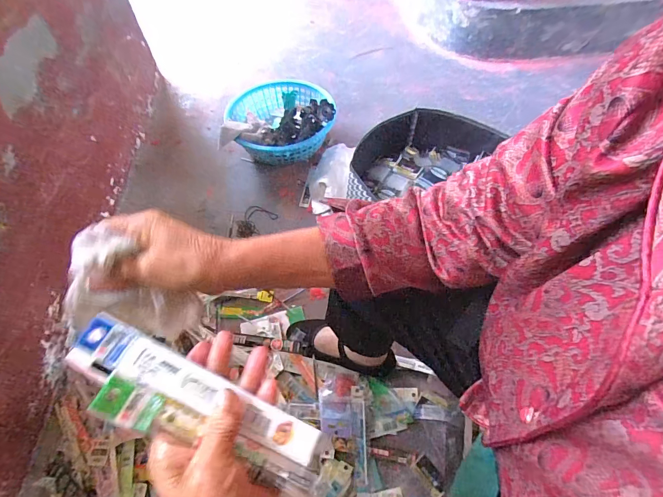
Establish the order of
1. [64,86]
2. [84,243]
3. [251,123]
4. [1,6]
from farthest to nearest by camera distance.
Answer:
1. [251,123]
2. [64,86]
3. [1,6]
4. [84,243]

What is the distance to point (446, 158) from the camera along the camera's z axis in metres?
0.990

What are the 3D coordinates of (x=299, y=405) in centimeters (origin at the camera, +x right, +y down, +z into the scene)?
(-6.0, 29.7, 68.0)

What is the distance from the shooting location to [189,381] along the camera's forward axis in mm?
250

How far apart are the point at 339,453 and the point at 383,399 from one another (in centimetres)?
12.9

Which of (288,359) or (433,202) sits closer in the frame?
(433,202)

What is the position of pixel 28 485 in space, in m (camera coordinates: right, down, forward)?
(-0.568, 0.445, 0.669)

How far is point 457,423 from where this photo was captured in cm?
68.4

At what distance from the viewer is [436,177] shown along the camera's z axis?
0.946m

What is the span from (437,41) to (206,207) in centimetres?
116.8

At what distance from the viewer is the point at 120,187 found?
1064 mm

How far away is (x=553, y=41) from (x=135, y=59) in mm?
1497

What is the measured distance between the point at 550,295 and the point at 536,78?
57.12 inches

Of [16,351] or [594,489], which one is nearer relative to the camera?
[594,489]

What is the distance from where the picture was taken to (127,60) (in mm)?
1172

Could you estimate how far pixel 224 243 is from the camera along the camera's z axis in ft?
0.985

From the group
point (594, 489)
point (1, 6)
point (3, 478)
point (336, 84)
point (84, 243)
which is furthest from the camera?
point (336, 84)

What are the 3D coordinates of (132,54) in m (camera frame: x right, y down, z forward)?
(-0.656, -0.638, 1.198)

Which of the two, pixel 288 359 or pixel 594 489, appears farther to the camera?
pixel 288 359

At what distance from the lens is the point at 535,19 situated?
1316mm

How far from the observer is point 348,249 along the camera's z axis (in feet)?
1.030

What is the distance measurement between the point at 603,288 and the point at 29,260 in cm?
91.8

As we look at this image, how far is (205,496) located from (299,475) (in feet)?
0.218
